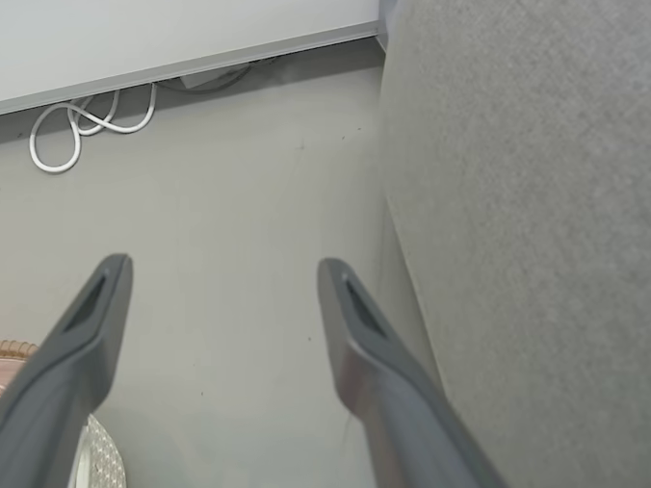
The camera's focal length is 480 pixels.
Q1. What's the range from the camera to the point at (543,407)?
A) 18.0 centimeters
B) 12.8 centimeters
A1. A) 18.0 centimeters

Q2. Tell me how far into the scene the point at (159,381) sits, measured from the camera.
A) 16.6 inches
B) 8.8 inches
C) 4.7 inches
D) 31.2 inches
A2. A) 16.6 inches

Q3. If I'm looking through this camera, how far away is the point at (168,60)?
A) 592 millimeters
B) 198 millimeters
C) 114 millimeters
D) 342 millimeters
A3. A) 592 millimeters

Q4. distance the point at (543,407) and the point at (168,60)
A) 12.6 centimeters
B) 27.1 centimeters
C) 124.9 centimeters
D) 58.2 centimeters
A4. D) 58.2 centimeters

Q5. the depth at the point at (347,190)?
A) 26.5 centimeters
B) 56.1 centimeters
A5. B) 56.1 centimeters

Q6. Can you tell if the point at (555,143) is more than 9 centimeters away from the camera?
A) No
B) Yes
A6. B) Yes

